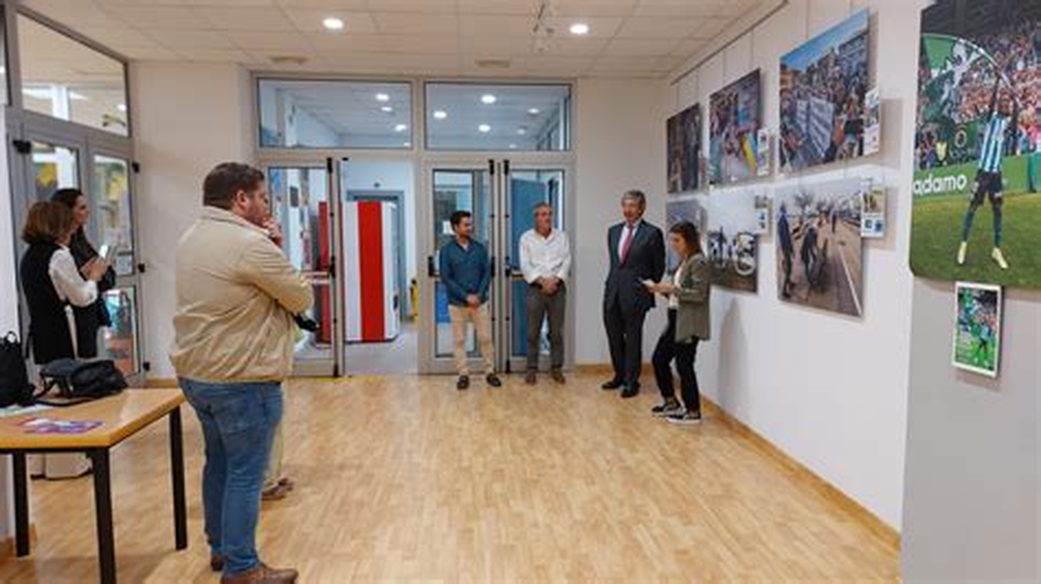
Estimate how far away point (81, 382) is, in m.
2.86
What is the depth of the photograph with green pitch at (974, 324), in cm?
194.3
